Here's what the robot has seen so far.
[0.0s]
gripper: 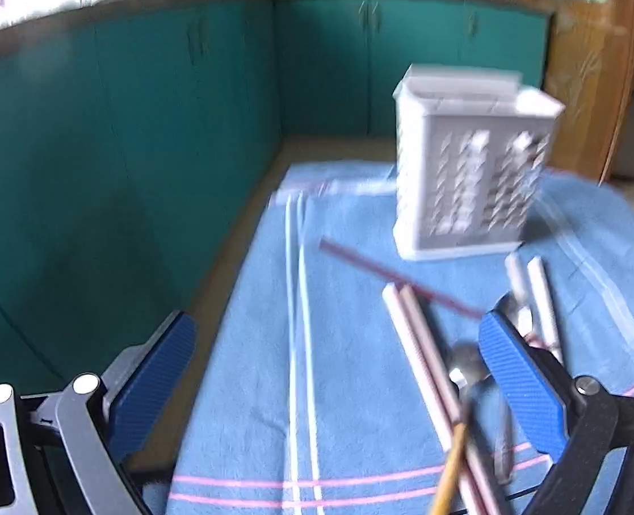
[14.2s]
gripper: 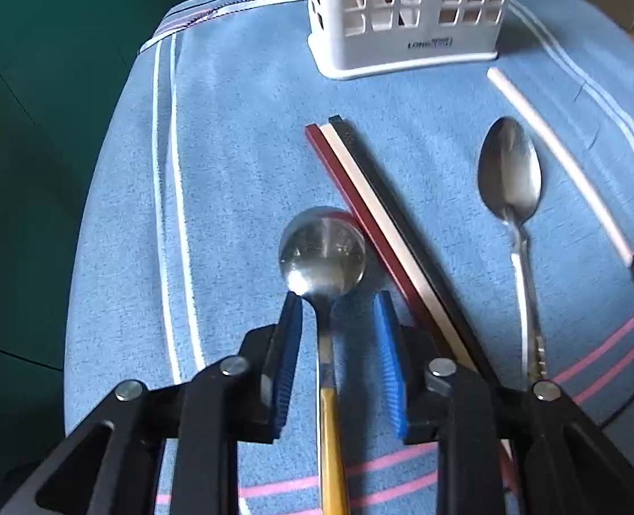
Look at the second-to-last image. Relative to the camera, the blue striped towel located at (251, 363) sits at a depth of 0.270 metres.
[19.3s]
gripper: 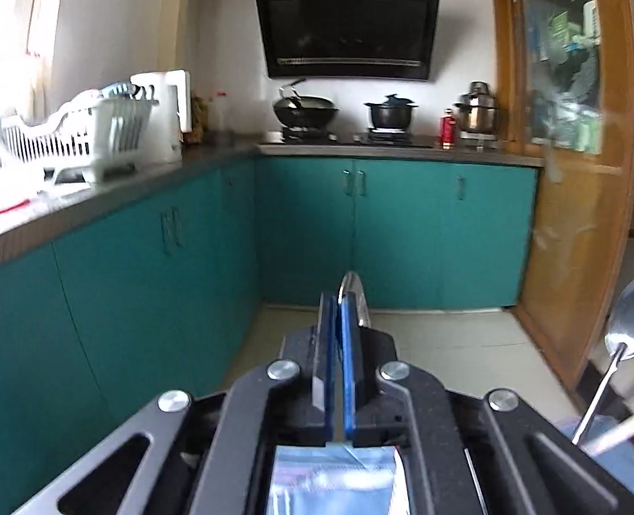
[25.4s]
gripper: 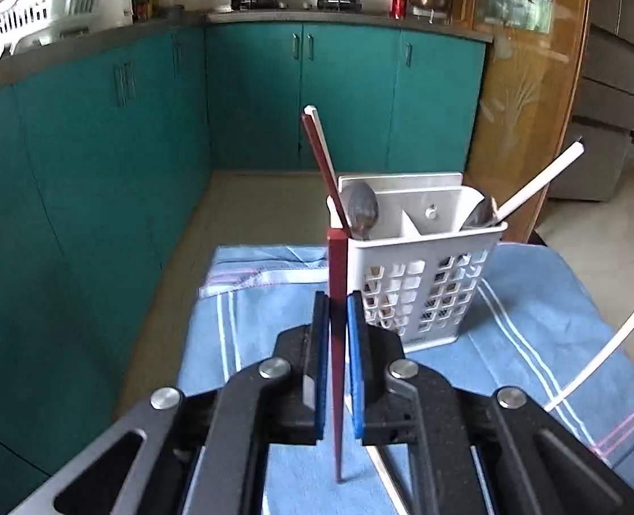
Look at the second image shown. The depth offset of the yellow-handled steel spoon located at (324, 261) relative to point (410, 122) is -0.049 metres.
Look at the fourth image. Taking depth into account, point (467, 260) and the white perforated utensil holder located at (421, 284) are 0.046 metres apart.
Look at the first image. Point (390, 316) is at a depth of 0.299 metres.
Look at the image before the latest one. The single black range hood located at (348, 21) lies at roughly 1.436 metres from the camera.
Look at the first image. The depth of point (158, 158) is 0.694 metres.
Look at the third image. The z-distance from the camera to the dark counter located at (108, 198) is 0.532 metres.
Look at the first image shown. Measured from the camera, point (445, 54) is 1.285 metres away.
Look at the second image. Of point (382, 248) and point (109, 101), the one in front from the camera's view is point (382, 248).
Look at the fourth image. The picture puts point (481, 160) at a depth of 1.522 metres.
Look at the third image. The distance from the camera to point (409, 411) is 0.069 metres.
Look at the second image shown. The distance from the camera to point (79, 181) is 0.582 metres.
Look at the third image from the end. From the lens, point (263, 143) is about 0.185 metres away.
